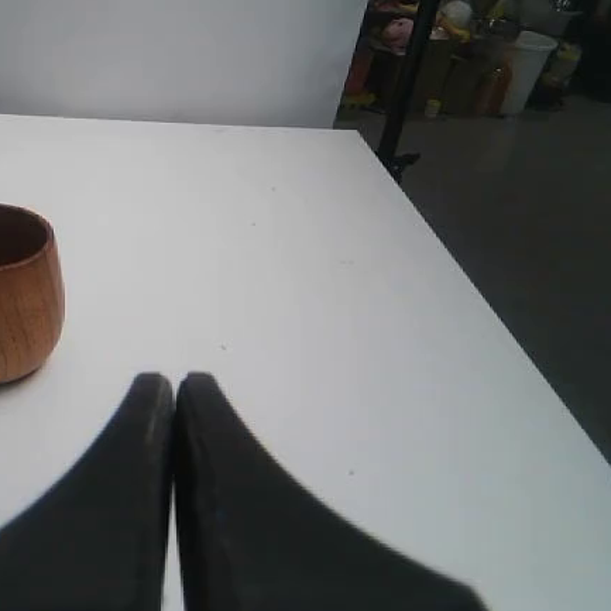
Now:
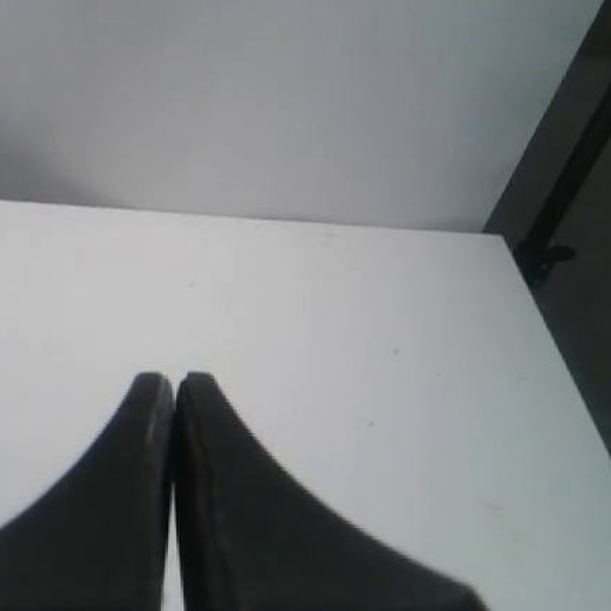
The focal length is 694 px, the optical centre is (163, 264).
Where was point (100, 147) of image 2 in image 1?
[23, 63]
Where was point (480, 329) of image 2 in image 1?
[339, 175]
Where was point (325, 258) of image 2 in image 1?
[215, 141]
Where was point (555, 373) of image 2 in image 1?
[397, 196]
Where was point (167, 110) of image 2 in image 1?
[77, 24]
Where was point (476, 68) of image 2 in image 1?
out of view
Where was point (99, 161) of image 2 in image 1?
[22, 77]
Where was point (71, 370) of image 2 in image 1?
[6, 199]
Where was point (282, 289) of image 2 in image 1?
[181, 157]
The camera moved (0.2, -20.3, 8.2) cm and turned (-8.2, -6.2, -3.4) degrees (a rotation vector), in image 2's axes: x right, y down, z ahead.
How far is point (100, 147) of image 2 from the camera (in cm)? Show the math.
Match in image 1: (23, 63)
Lens distortion: small
Corrected for the turn = (23, 63) rotated by (8.2, 6.2, 3.4) degrees = (110, -52)
Disparity in y = -52 - 147 = -199 px
Pixels from centre = -52 - 264 = -316 px
Depth = (focal length · move down - pixels from centre · move ahead) / disparity = (694 · (-20.3) - (-316) · 8.2) / (-199) = (-14088.2 - (-2591.2)) / (-199) = -11497 / (-199) = 57.8 cm
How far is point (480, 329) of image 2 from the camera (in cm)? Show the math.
Match in image 1: (339, 175)
Lens distortion: small
Corrected for the turn = (339, 175) rotated by (8.2, 6.2, 3.4) degrees = (436, 80)
Disparity in y = 80 - 329 = -249 px
Pixels from centre = 80 - 264 = -184 px
Depth = (focal length · move down - pixels from centre · move ahead) / disparity = (694 · (-20.3) - (-184) · 8.2) / (-249) = (-14088.2 - (-1508.8)) / (-249) = -12579.4 / (-249) = 50.5 cm
